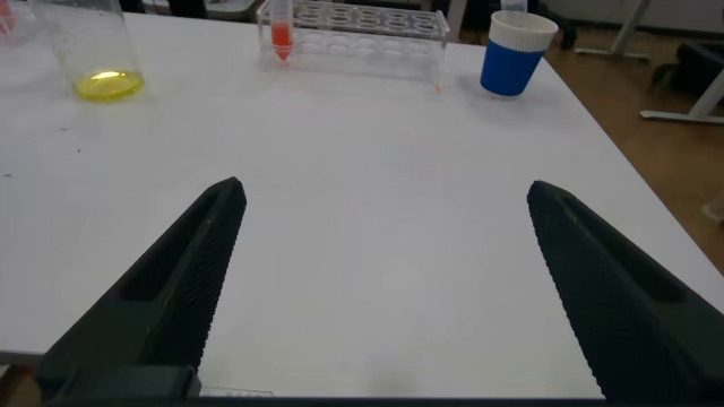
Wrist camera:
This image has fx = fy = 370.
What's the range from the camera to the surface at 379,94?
47.1cm.
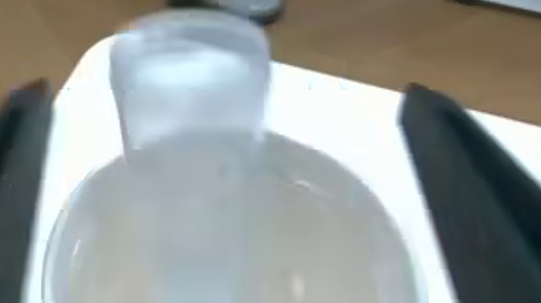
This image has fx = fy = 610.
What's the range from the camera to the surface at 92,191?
12.6cm.
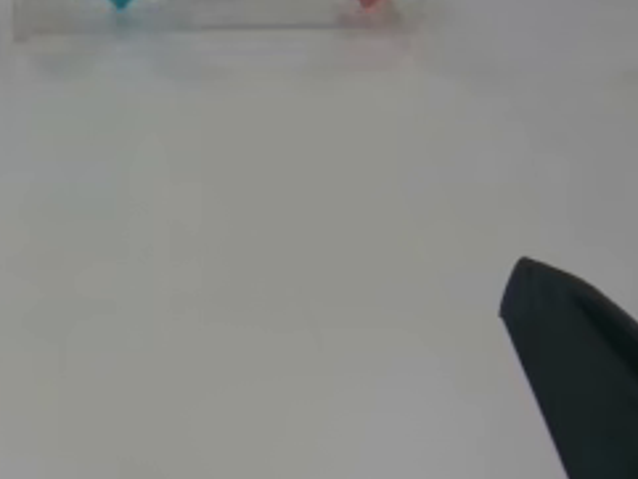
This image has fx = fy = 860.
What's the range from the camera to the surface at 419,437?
29.6cm.
